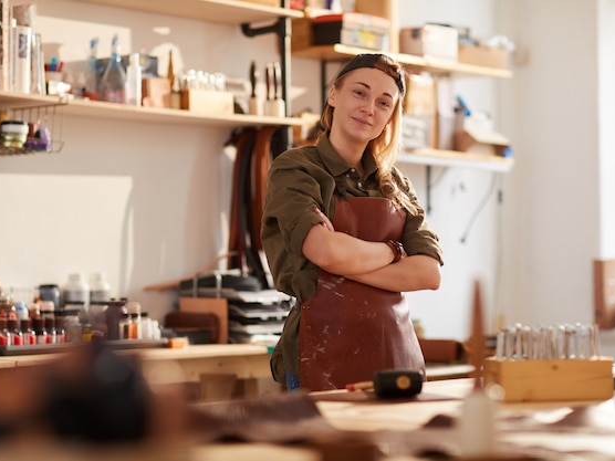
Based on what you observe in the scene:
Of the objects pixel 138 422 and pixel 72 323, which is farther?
pixel 72 323

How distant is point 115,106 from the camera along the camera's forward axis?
406 cm

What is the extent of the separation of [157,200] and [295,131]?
68 centimetres

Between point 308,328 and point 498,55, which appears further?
point 498,55

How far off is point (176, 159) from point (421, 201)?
150cm

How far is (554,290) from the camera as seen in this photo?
6.11m

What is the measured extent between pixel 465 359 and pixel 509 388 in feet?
8.54

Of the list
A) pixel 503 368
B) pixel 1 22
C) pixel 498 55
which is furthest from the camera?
pixel 498 55

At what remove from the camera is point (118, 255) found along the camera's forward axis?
441cm

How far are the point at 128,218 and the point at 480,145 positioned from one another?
77.2 inches

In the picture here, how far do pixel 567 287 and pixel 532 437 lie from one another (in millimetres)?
4494

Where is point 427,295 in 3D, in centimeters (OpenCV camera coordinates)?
(60, 32, 559)

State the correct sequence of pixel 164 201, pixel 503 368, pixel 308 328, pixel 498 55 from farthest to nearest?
1. pixel 498 55
2. pixel 164 201
3. pixel 308 328
4. pixel 503 368

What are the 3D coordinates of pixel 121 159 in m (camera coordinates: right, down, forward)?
(-0.74, -0.28, 4.43)

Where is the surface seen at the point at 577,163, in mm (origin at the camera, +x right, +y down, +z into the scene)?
(1441, -359, 6010)

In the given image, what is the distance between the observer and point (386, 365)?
8.93 feet

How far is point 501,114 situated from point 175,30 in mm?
2279

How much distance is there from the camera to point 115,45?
4191mm

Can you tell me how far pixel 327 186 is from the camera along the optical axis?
2.82 m

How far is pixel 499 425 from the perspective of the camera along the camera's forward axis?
1827 mm

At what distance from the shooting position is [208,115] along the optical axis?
434 centimetres

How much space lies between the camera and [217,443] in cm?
152

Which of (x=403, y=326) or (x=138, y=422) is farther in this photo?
(x=403, y=326)
